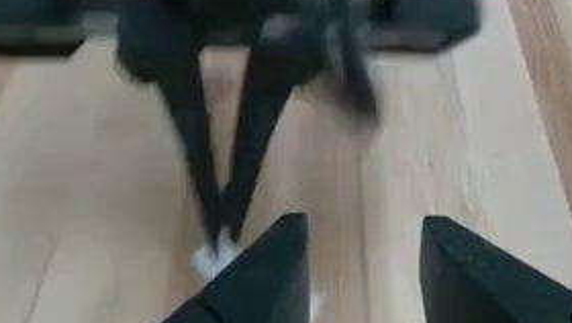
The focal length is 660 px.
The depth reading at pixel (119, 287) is 24.8 cm.
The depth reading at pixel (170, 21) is 22.9 cm.
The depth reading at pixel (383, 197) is 29.3 cm.
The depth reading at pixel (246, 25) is 23.1 cm.
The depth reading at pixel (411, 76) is 34.8 cm.
